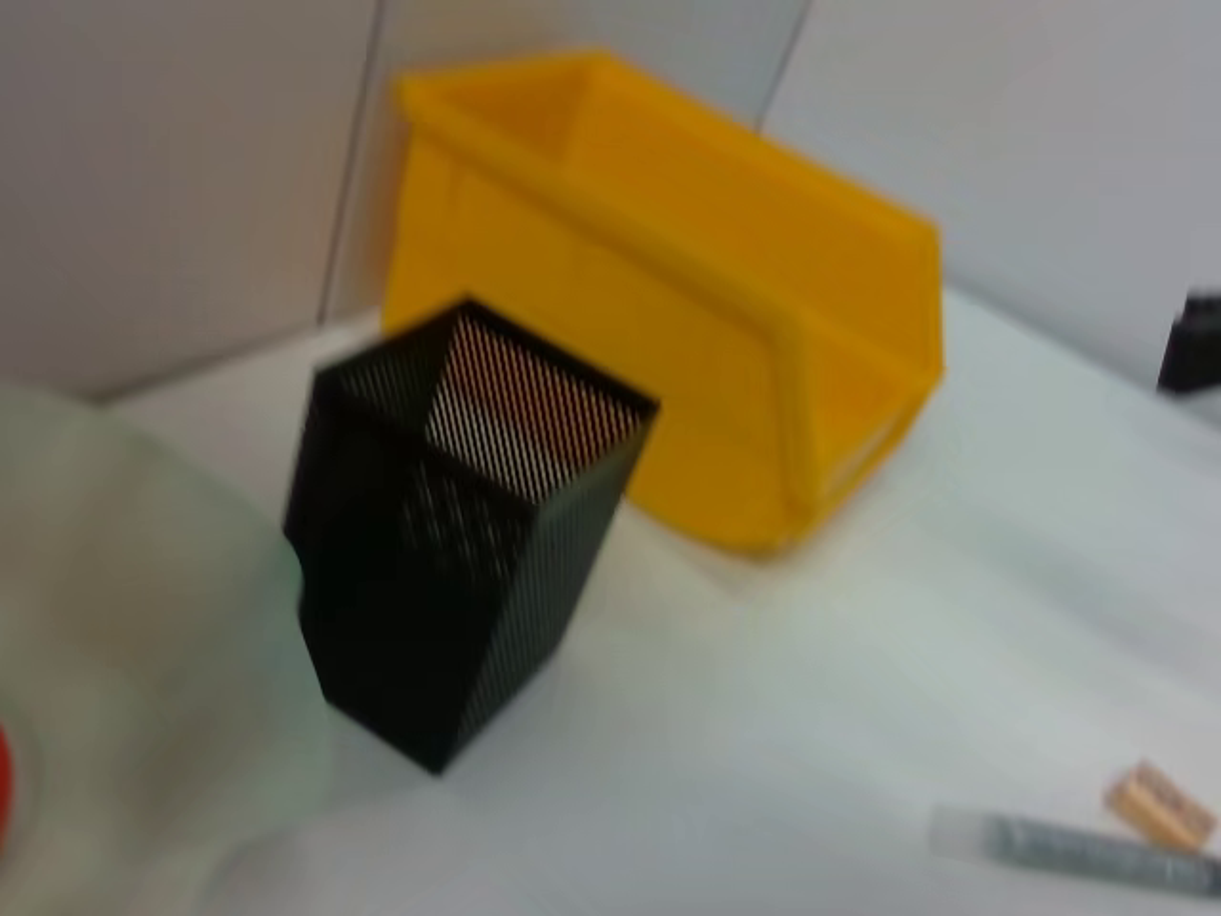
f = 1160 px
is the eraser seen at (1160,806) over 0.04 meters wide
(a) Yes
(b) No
(b) No
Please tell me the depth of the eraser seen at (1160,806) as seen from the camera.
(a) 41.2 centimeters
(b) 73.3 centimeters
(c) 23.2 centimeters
(a) 41.2 centimeters
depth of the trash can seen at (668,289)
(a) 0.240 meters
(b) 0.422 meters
(b) 0.422 meters
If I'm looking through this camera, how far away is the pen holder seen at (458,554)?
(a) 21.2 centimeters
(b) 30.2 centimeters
(b) 30.2 centimeters
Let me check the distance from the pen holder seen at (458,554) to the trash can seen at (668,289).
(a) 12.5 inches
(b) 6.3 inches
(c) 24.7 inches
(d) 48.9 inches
(b) 6.3 inches
